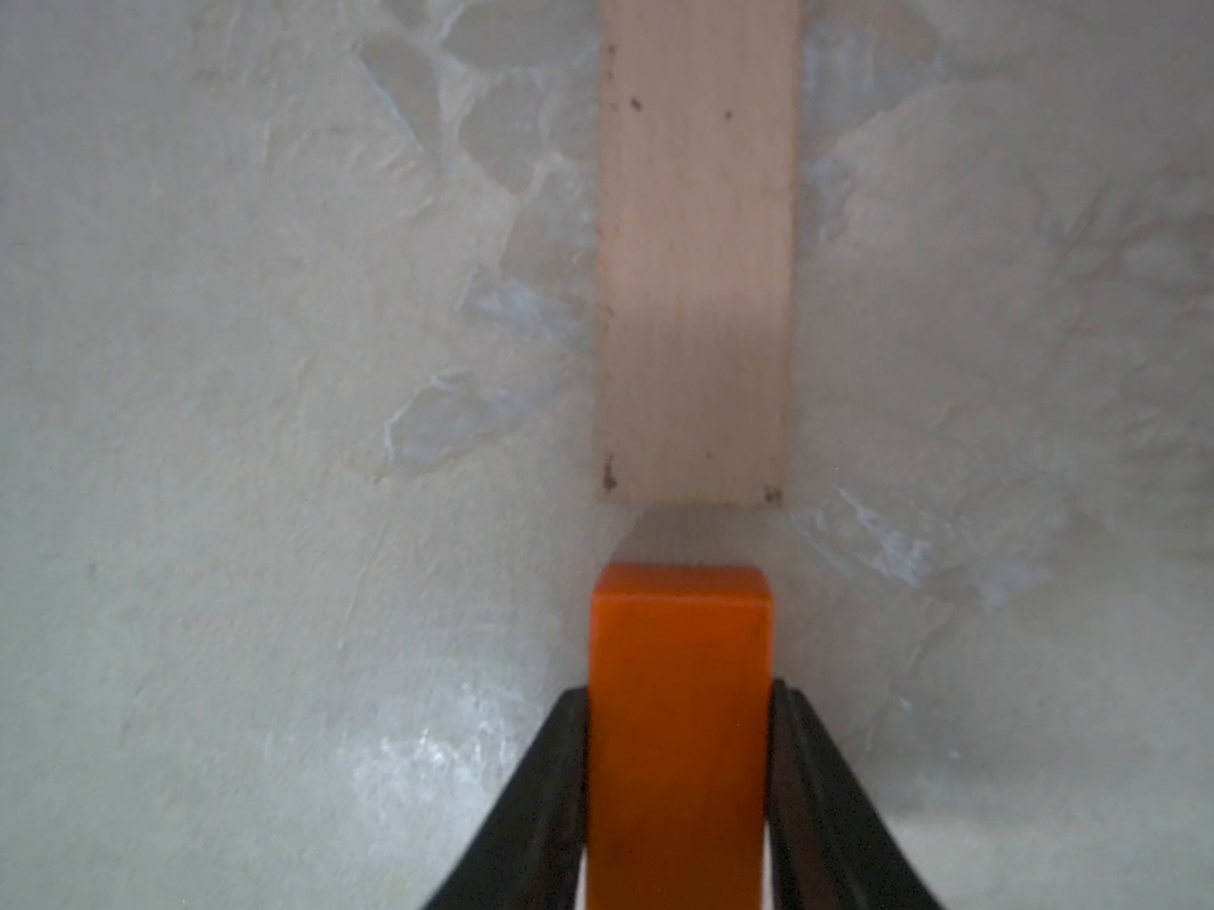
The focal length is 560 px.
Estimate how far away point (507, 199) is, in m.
0.098
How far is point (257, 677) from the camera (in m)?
0.104
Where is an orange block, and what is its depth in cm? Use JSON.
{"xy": [682, 624], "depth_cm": 8.4}
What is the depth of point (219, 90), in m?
0.099
